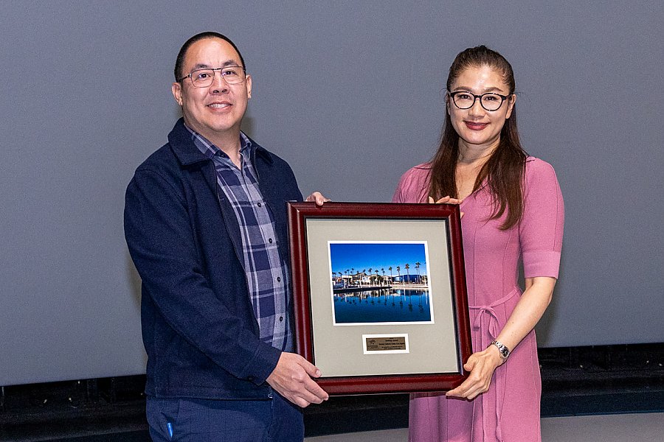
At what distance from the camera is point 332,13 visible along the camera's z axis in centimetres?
373

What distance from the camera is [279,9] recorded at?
144 inches

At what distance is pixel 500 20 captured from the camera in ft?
13.0

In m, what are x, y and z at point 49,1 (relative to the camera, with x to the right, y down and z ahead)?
(-1.19, -0.93, 3.34)

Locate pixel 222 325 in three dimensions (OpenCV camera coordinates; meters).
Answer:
(-0.22, 0.21, 1.60)

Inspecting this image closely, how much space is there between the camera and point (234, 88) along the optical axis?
5.89ft

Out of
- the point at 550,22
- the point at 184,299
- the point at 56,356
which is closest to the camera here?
the point at 184,299

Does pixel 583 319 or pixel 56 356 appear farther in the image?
pixel 583 319

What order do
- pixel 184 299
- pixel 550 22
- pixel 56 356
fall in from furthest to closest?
pixel 550 22, pixel 56 356, pixel 184 299

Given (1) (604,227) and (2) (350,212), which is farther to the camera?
(1) (604,227)

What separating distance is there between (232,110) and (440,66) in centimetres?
227

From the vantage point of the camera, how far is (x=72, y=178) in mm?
3365

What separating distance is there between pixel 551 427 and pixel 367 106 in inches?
66.6

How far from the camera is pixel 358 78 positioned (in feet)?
12.3

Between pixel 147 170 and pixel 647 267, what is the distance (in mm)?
3140

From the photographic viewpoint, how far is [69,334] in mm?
3359

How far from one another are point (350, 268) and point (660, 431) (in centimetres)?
230

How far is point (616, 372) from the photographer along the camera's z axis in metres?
4.12

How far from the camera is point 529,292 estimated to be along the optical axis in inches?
72.1

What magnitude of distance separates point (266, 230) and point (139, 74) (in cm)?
194

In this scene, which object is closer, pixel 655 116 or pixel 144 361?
pixel 144 361

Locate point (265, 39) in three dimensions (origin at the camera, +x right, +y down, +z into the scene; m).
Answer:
(-0.31, -0.84, 3.64)

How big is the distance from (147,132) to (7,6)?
76 cm
